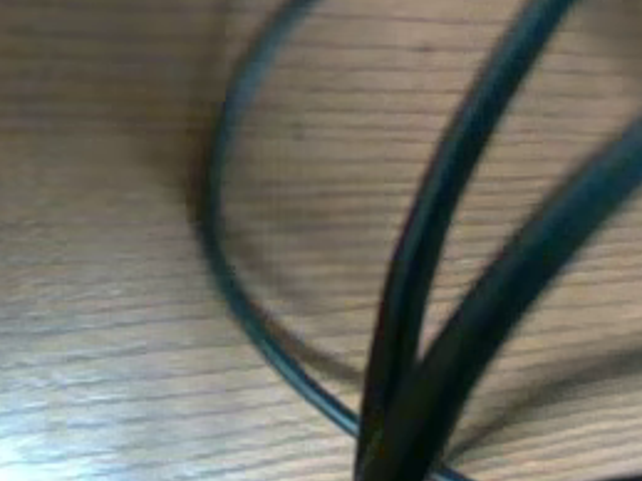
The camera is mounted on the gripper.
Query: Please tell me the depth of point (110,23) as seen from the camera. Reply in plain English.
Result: Maybe 6.6 inches.
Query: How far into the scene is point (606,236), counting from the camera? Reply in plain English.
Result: Close to 8.6 inches.
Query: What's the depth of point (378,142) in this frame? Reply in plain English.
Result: Its depth is about 7.5 inches.
